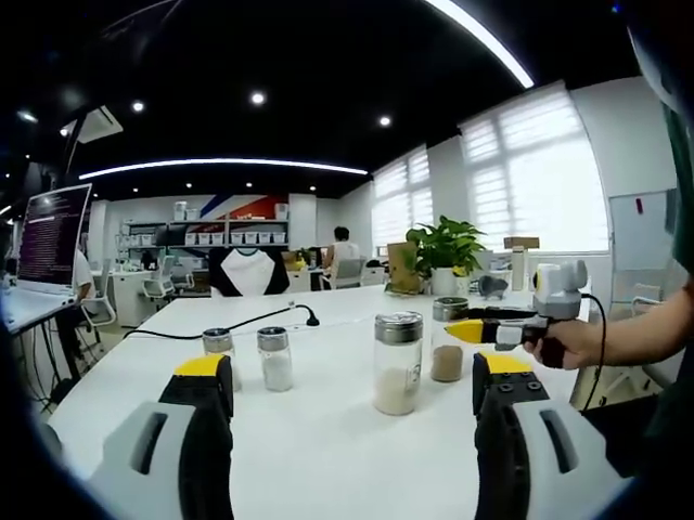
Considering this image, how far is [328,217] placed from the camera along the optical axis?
581.8 centimetres

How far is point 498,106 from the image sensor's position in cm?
186.0

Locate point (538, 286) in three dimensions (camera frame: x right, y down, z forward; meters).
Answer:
(0.227, 0.037, 0.213)

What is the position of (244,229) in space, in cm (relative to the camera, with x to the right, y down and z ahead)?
(-247.2, -61.7, 466.3)

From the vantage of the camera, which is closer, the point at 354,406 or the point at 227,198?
the point at 354,406

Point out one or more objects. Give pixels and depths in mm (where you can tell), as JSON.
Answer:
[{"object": "black cable", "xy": [259, 317]}, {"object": "potted plant", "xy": [445, 251], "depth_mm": 894}, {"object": "laptop", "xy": [48, 245]}]

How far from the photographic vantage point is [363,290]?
1.228 meters

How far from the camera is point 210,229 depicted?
4.398 m

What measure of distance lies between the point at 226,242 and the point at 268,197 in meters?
1.494

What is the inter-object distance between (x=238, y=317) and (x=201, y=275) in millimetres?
4129

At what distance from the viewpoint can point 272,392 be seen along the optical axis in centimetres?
26.3

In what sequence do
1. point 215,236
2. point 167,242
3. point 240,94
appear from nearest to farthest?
1. point 240,94
2. point 167,242
3. point 215,236

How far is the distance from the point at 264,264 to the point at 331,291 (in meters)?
0.413

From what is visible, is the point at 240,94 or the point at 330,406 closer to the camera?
the point at 330,406

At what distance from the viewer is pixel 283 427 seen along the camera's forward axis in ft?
0.629

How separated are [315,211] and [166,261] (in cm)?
372.7

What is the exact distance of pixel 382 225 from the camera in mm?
4309

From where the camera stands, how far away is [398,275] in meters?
1.060
